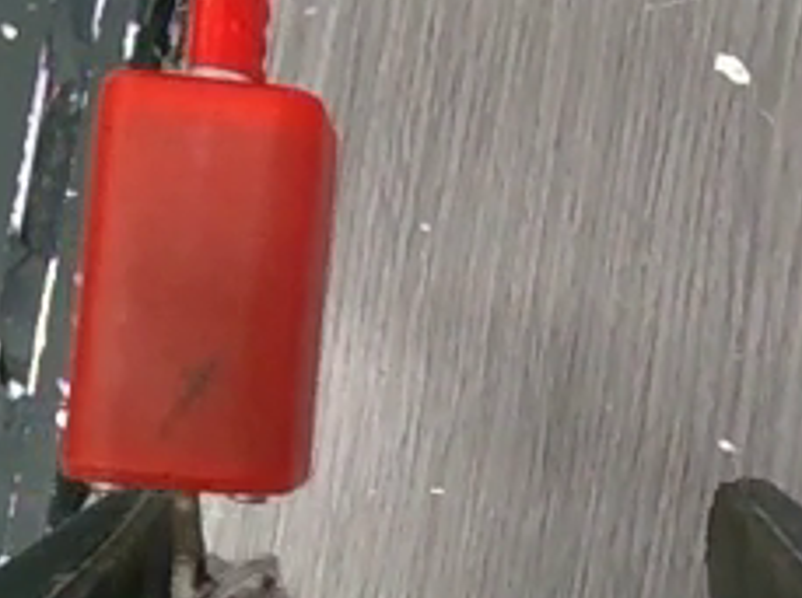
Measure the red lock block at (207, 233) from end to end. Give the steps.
Real size: about 3.0 cm
Opposite edges: (183, 489), (222, 81)
Size in pixels = sqrt((222 - 183)^2 + (489 - 81)^2) = 410 px
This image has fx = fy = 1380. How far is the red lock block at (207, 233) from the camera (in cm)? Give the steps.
Depth = focal length * real size / size in pixels = 1380 * 3.0 / 410 = 10.1 cm
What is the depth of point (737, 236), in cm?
28.9
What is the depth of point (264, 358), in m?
0.099
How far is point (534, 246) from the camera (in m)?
0.291
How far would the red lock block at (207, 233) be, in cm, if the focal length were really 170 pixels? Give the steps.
Depth = focal length * real size / size in pixels = 170 * 3.0 / 410 = 1.2 cm
